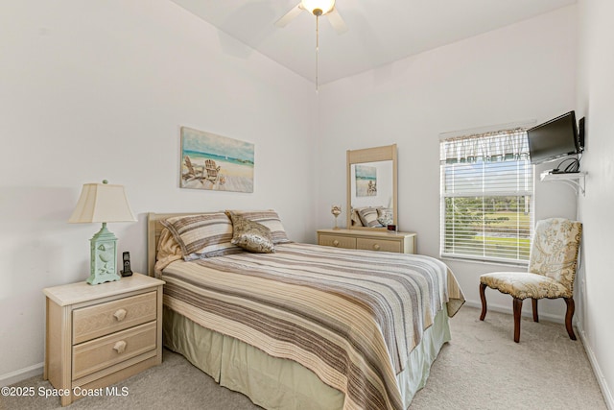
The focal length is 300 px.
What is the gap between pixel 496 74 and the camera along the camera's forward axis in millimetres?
3217

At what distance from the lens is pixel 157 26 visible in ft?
8.81

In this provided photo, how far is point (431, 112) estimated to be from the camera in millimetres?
3625

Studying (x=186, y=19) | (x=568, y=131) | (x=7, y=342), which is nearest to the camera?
(x=7, y=342)

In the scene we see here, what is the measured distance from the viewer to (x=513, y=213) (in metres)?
3.18

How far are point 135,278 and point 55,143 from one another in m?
1.12

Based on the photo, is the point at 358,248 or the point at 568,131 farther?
the point at 358,248

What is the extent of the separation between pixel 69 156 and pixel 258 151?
6.29 feet

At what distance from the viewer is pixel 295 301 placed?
1.55 m

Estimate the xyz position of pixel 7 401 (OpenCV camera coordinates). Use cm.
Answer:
(-175, 115, 172)

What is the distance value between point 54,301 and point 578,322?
4094mm

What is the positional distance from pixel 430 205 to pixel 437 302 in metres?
1.76

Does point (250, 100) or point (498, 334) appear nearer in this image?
point (498, 334)

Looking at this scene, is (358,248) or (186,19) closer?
(186,19)

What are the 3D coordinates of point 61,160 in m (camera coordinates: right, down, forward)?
(-1.77, -0.32, 2.12)

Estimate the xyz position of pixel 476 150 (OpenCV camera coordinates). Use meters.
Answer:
(1.91, -0.62, 3.33)

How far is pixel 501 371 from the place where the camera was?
204 centimetres

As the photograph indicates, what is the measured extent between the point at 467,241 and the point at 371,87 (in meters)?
2.37

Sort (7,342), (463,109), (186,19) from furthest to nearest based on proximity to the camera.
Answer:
(463,109)
(186,19)
(7,342)

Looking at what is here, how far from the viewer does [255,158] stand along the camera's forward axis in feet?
11.9

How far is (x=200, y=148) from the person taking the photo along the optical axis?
300 centimetres

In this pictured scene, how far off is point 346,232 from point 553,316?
88.2 inches

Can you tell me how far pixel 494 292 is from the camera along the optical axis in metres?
3.23
